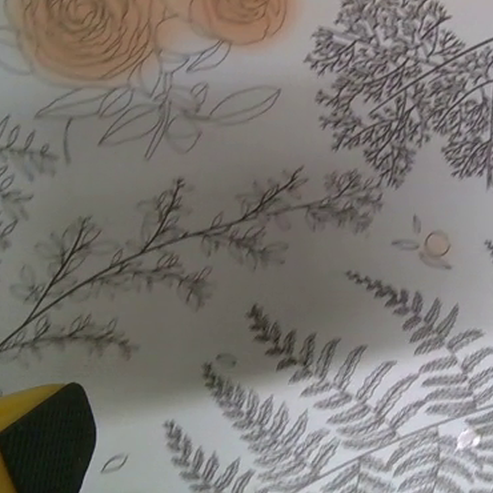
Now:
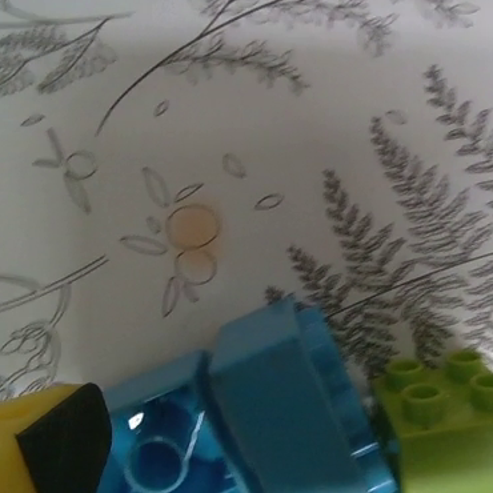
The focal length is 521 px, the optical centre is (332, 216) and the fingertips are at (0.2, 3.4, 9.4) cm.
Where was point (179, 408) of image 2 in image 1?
out of view
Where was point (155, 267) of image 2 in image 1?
out of view
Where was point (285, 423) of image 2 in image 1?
out of view
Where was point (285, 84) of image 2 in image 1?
[115, 350]
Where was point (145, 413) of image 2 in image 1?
out of view
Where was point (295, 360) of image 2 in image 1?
out of view
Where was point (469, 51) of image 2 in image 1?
[286, 285]
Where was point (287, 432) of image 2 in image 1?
out of view
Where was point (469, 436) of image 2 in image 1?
out of view
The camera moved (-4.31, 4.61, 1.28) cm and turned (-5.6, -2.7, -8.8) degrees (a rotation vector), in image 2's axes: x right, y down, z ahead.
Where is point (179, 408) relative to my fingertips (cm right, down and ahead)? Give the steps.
Same point in image 1: out of view, so can't triangulate
Depth ≈ 11.4 cm
Right of the camera = (x − centre x) × depth / focal length = (179 − 332) × 11.4 / 521 = -3.3 cm
Down from the camera = (y − centre y) × depth / focal length = (408 − 216) × 11.4 / 521 = 4.2 cm
From the fingertips = (right, down, depth) − fingertips = (-3.3, 4.2, 11.4) − (0.2, 3.4, 9.4) = (-3.5, 0.8, 2.0) cm
Between the fingers? maybe
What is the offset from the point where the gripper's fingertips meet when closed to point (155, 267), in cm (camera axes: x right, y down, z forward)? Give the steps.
Same point in image 1: out of view, so can't triangulate
Depth ≈ 12.9 cm
Right of the camera = (x − centre x) × depth / focal length = (155 − 332) × 12.9 / 521 = -4.4 cm
Down from the camera = (y − centre y) × depth / focal length = (267 − 216) × 12.9 / 521 = 1.3 cm
From the fingertips = (right, down, depth) − fingertips = (-4.4, 1.3, 12.9) − (0.2, 3.4, 9.4) = (-4.6, -2.1, 3.5) cm
Between the fingers? no
